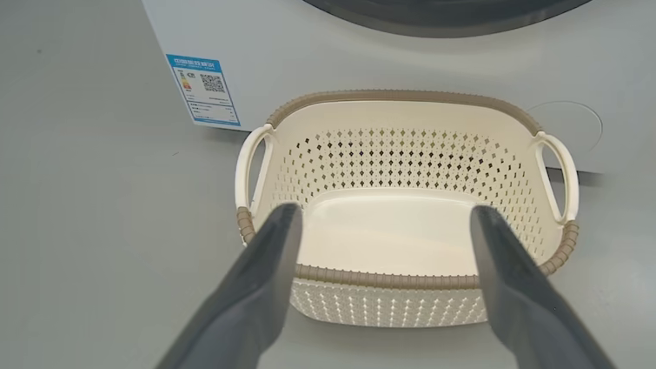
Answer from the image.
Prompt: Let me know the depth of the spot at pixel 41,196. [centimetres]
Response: Roughly 59.8 cm from the viewpoint.

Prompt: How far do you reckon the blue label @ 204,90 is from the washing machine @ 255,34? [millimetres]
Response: My estimate is 125 mm.

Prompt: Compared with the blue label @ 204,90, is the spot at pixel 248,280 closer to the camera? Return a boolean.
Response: True

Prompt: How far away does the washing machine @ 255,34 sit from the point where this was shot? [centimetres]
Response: Estimated at 48.1 cm.

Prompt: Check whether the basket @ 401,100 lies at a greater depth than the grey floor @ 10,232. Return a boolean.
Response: False

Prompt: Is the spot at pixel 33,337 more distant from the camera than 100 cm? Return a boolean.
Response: False

